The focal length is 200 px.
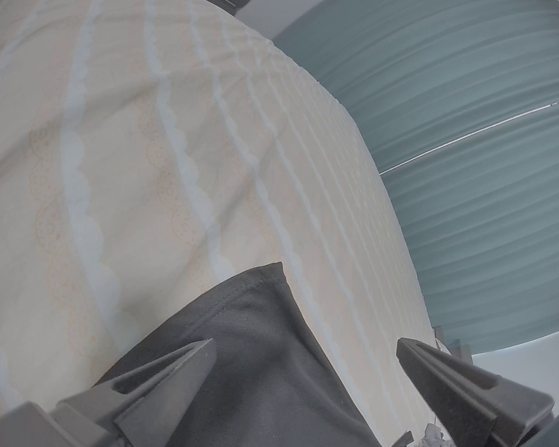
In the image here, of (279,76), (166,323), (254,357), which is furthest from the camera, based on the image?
(279,76)

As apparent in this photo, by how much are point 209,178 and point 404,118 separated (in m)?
1.48

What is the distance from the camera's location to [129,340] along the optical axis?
0.08 metres

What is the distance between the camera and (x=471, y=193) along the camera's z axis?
3.055 feet

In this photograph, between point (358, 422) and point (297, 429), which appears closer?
point (297, 429)

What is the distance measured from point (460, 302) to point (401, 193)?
929mm

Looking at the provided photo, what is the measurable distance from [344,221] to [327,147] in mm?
191

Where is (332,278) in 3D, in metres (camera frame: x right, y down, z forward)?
(0.066, 0.070, 0.241)

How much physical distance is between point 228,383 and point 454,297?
1.66m

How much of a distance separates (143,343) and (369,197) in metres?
0.62

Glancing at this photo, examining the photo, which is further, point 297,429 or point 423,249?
point 423,249

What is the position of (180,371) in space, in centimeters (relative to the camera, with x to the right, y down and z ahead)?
(-4.0, 5.5, 6.1)

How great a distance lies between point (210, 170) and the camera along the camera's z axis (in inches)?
6.41

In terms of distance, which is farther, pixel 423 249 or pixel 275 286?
pixel 423 249

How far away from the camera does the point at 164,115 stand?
14.6 cm

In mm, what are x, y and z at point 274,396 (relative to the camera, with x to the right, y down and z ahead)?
(-7, 119, 108)

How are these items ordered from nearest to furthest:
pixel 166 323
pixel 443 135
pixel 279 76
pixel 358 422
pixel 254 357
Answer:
pixel 166 323 < pixel 254 357 < pixel 358 422 < pixel 279 76 < pixel 443 135

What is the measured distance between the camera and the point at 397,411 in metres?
0.24

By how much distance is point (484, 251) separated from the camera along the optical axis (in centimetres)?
89.9

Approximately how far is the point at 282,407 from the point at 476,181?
1.53 metres

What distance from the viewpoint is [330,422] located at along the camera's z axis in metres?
0.12

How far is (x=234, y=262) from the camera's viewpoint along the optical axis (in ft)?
0.49

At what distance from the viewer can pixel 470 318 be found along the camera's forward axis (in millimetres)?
970
